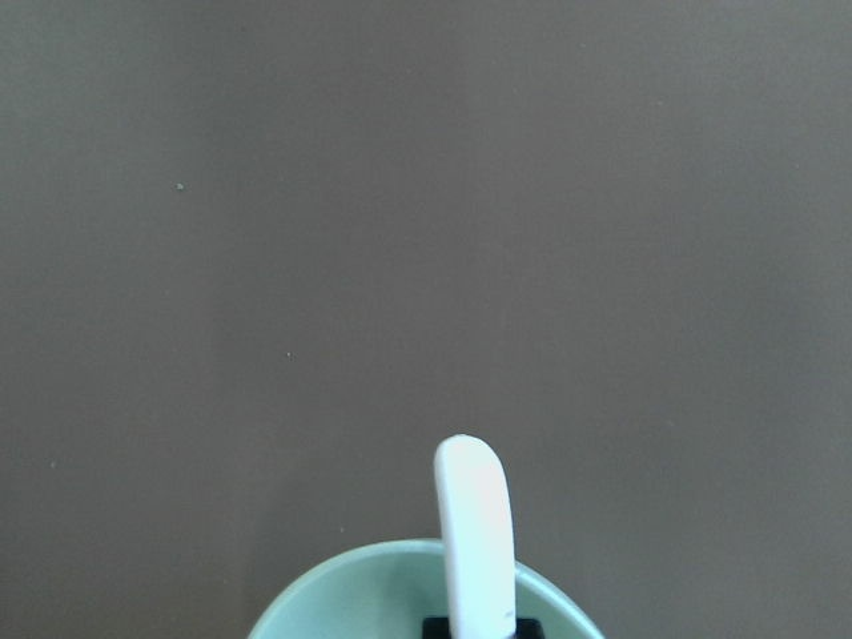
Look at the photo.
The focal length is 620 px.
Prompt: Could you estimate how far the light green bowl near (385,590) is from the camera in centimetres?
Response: 20.9 cm

